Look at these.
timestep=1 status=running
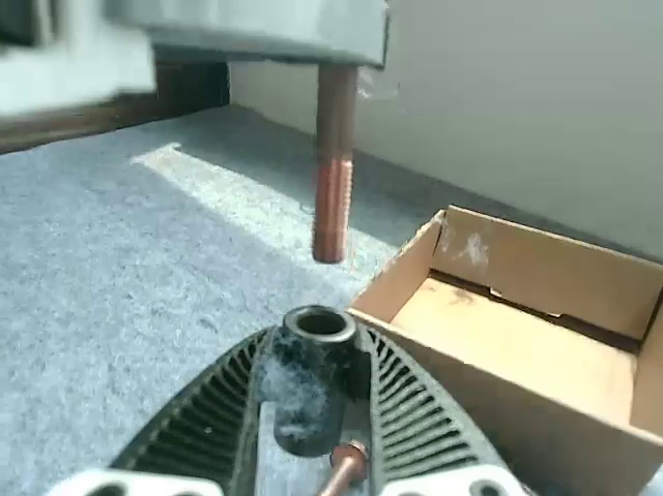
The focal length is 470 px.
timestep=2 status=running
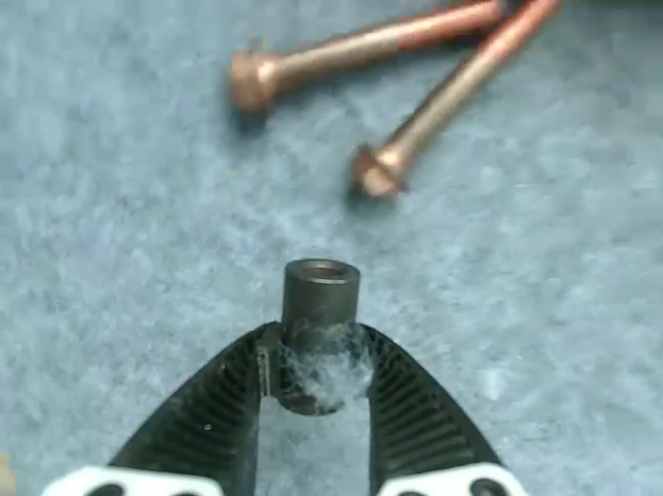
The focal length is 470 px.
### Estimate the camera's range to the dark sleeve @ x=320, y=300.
About 4.0 inches

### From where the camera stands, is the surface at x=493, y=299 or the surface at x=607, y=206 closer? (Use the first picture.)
The surface at x=493, y=299

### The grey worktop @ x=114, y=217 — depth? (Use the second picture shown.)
About 5.9 inches

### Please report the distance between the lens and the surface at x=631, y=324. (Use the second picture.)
About 6.1 inches

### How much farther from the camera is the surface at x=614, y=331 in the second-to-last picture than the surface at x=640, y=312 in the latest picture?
6.1 inches

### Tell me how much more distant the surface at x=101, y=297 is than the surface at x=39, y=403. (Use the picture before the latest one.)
About 3.2 inches

